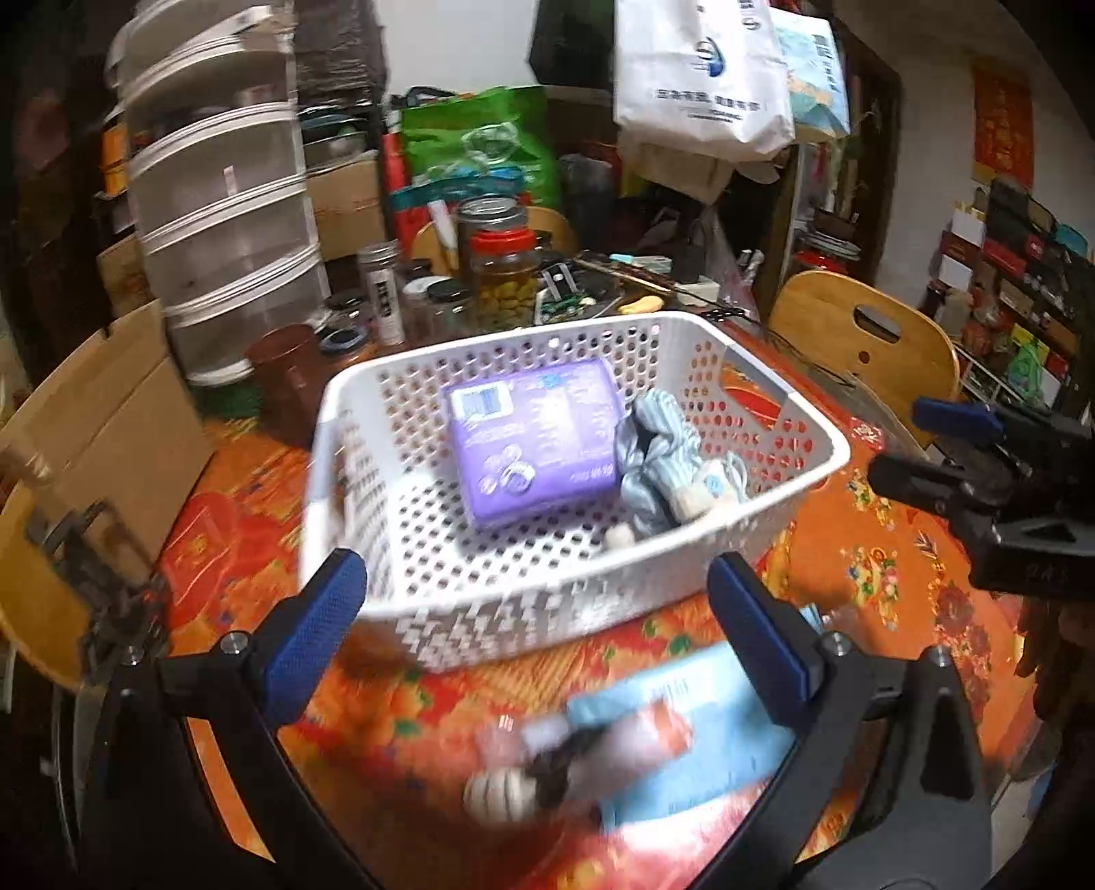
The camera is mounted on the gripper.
With respect to the purple pack at [534, 439], is the white perforated basket at [808, 425] on the right or the left as seen in the photo?
[A] right [B] left
A
Looking through the camera, how would the light blue pack at [699, 740] have to move, left/right, up/down and forward/back, to end up at the purple pack at [534, 439]?
[A] 9 cm to the left, 16 cm up, 11 cm forward [B] 9 cm to the right, 16 cm down, 11 cm forward [C] 9 cm to the left, 16 cm down, 11 cm forward [D] 9 cm to the right, 16 cm up, 11 cm forward
A
To get to the light blue pack at [699, 740], what vertical direction in the photo does the white perforated basket at [808, 425] need to move in?
[A] down [B] up
A
Would the purple pack at [534, 439] be too wide to fit between fingers spread 20 cm apart?
[A] No [B] Yes
A
